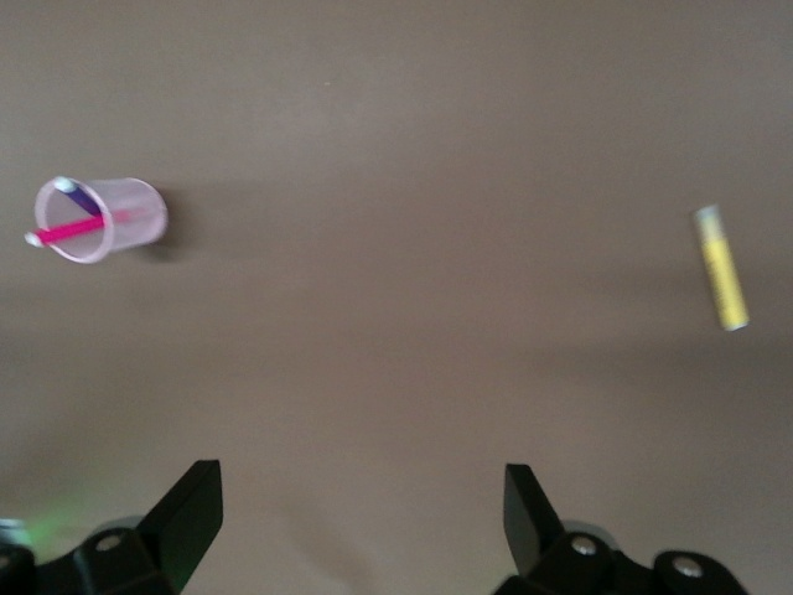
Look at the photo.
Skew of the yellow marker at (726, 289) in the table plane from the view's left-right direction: 69°
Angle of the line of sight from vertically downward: 19°
